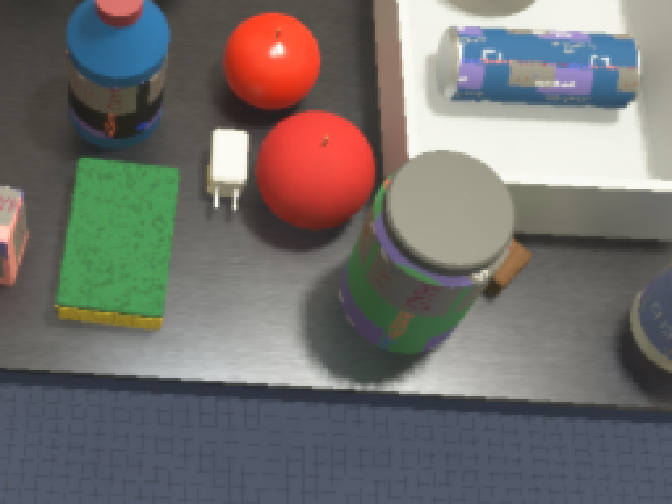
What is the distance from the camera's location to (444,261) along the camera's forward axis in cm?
75.0

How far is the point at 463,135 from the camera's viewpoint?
3.113ft

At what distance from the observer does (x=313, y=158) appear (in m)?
0.843

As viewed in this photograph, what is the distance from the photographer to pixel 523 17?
99.9cm

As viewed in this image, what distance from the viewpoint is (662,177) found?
95.2 cm

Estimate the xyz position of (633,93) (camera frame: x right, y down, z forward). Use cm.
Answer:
(20.5, -11.2, 94.1)

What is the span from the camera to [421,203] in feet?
2.500

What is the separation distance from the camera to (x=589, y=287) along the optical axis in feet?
3.021

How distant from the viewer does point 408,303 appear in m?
0.798

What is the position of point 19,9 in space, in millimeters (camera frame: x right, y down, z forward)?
(-232, -178, 933)

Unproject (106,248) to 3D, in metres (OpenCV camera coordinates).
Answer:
(-0.148, -0.002, 0.842)

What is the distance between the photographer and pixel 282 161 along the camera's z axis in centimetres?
84.7
